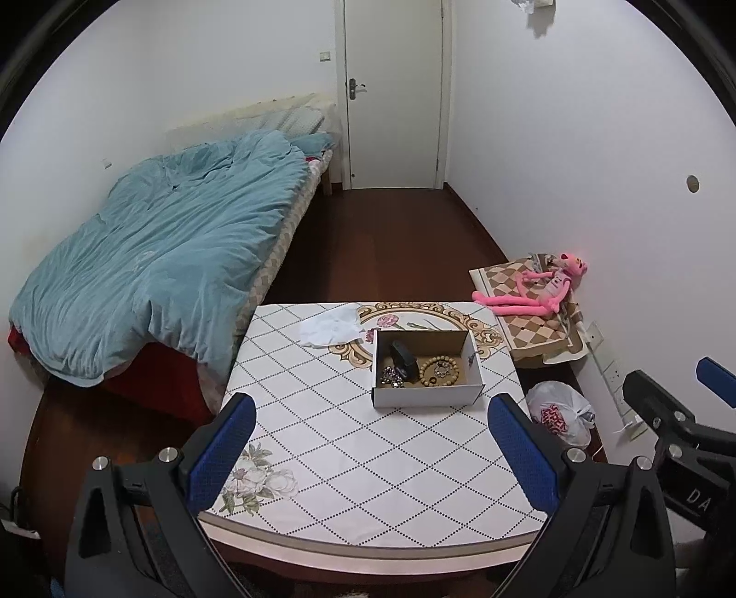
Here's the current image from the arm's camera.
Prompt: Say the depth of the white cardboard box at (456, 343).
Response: About 51.4 cm.

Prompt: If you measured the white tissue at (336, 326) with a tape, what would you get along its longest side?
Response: Estimated 13.0 cm.

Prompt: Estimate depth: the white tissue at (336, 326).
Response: I'd say 58.8 cm.

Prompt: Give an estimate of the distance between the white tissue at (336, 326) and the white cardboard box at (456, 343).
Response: Roughly 24.6 cm.

